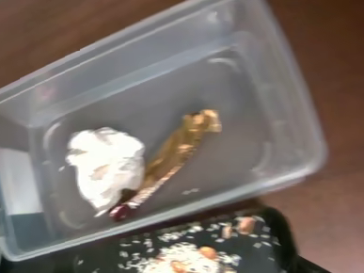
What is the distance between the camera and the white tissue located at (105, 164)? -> 34.7 centimetres
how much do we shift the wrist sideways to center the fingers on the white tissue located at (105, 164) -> Left by 3.8 centimetres
